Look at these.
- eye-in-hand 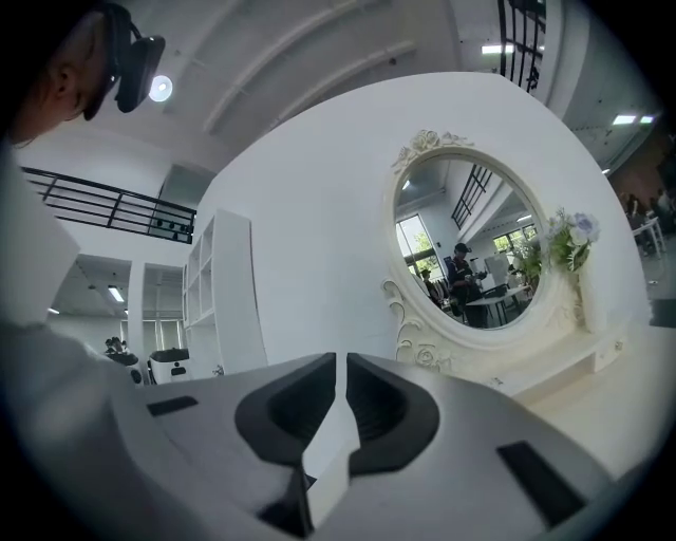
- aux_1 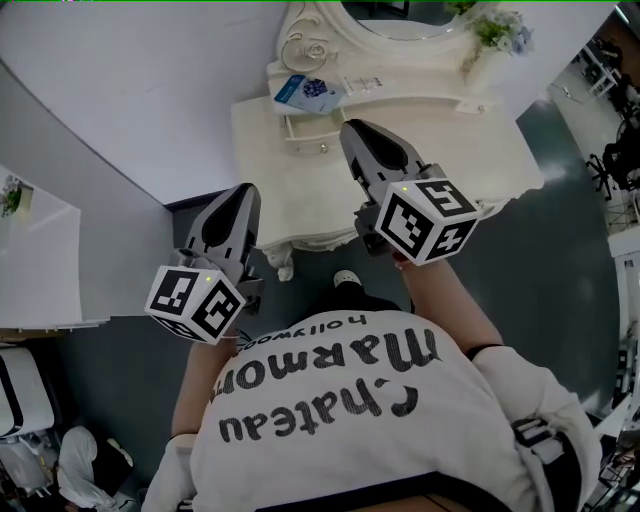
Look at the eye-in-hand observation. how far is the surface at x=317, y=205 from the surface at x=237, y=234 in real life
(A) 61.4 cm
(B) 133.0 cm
(A) 61.4 cm
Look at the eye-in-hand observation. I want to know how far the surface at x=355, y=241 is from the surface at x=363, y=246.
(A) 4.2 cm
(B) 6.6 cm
(A) 4.2 cm
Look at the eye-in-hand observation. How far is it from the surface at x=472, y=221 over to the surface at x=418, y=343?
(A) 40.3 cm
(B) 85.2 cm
(A) 40.3 cm
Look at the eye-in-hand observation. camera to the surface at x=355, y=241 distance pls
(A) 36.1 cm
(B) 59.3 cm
(B) 59.3 cm
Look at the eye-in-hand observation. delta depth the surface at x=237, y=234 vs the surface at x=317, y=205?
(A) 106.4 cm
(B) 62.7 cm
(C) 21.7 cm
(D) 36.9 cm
(C) 21.7 cm
